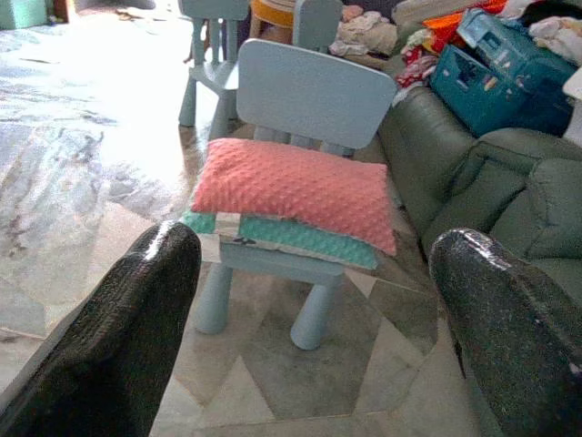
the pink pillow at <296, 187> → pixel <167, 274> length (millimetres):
678
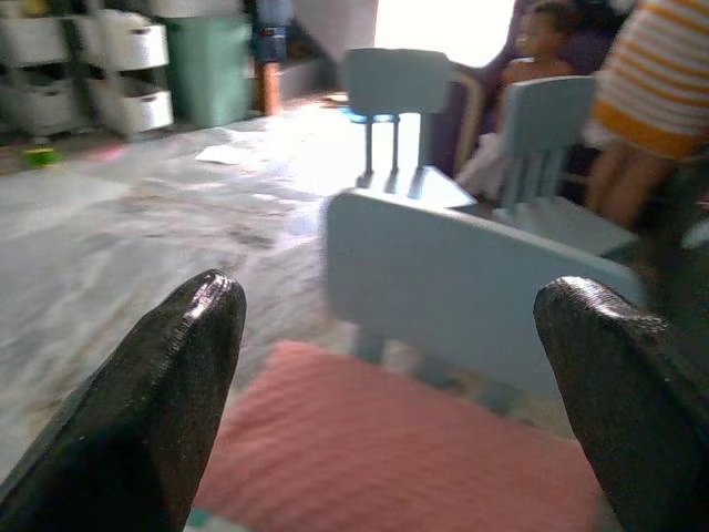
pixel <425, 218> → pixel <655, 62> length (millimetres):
1137
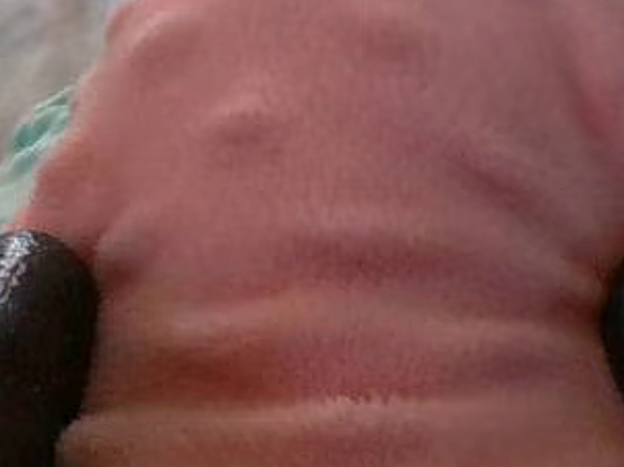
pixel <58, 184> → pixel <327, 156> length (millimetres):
37
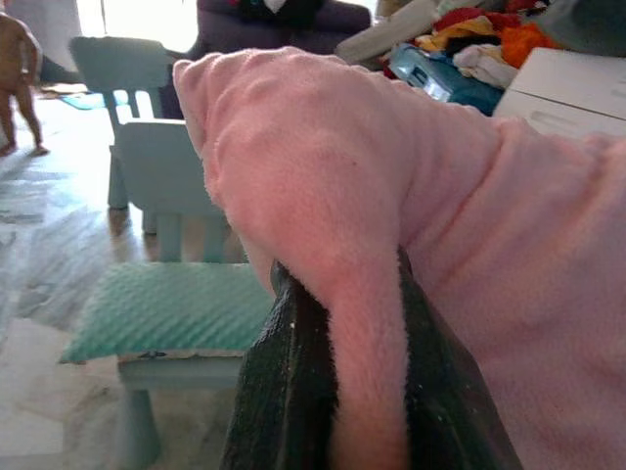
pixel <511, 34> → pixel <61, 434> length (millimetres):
1557
